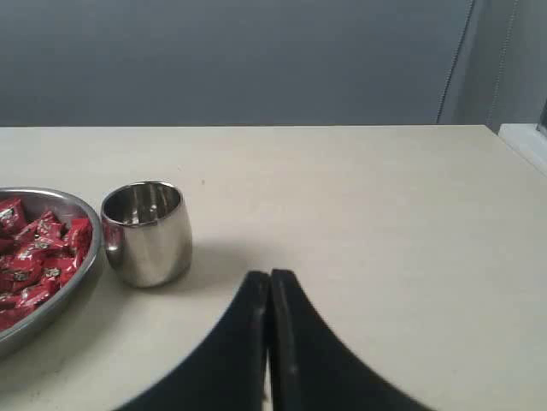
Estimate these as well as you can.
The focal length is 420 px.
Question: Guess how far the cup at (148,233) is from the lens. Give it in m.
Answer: about 0.335 m

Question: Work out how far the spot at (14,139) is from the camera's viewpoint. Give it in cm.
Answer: about 64.1 cm

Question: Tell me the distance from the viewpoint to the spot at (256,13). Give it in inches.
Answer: about 33.3 in

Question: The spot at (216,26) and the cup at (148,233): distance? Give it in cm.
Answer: about 63.1 cm

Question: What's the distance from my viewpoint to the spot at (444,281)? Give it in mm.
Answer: about 389 mm

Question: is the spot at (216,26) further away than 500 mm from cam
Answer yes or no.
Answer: yes

